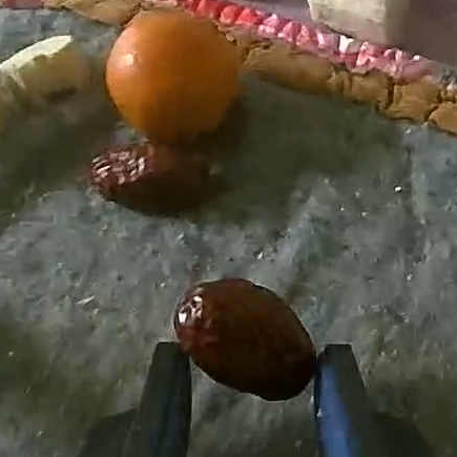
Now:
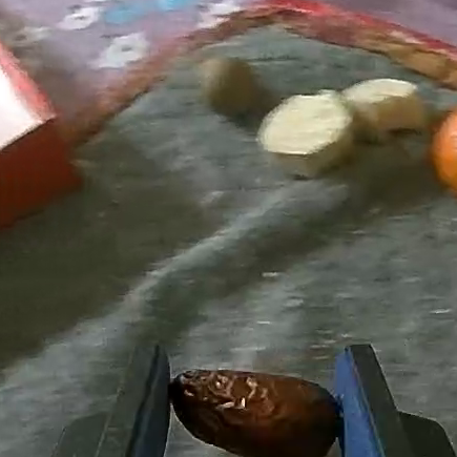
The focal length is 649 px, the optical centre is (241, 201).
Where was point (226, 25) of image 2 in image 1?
out of view
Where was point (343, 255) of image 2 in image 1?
out of view
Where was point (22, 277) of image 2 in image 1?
out of view
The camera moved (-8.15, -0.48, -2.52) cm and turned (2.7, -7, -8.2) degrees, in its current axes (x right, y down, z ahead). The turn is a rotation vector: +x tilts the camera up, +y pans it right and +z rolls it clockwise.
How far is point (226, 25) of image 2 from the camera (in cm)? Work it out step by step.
Match in image 1: out of view, so can't triangulate
Depth by eye ≈ 28.1 cm
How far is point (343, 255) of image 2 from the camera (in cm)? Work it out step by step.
Match in image 1: out of view, so can't triangulate
Depth by eye ≈ 20.1 cm
